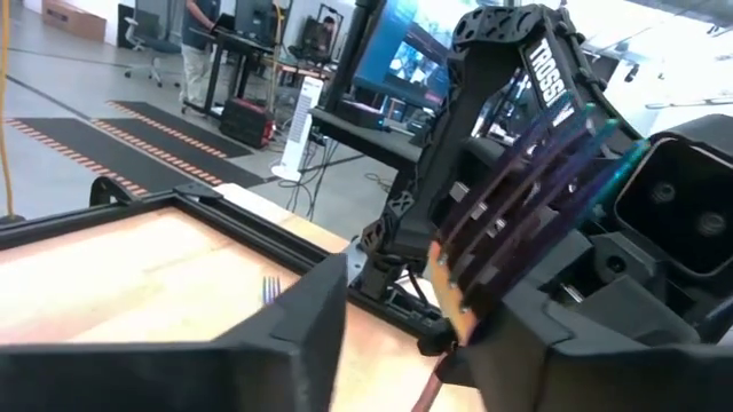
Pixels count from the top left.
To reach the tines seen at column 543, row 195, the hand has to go right.
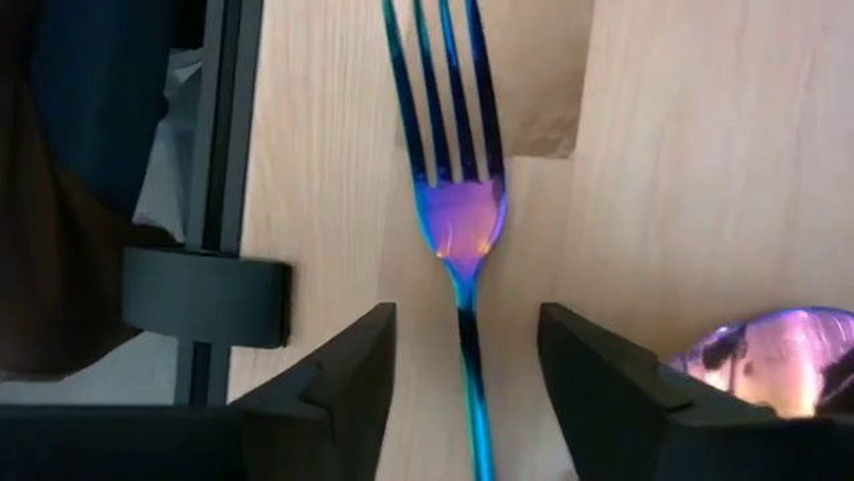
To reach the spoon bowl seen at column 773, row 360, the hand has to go right.
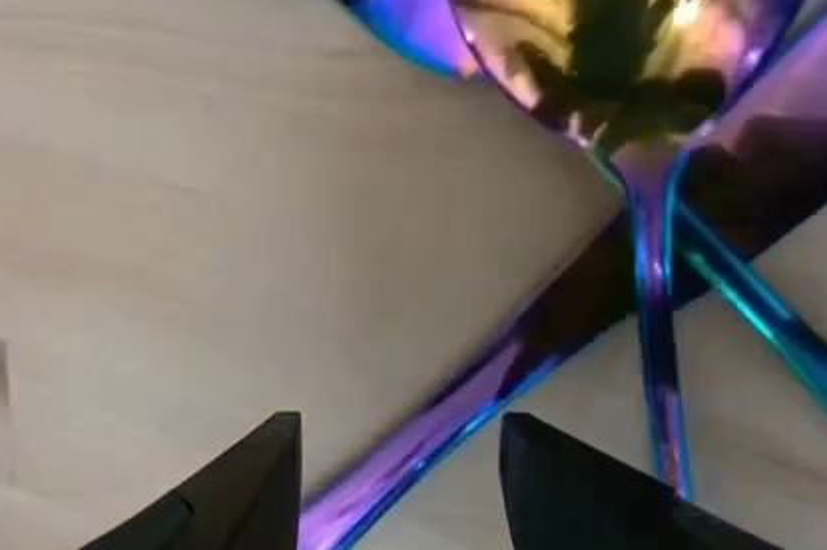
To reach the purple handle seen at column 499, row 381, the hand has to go right.
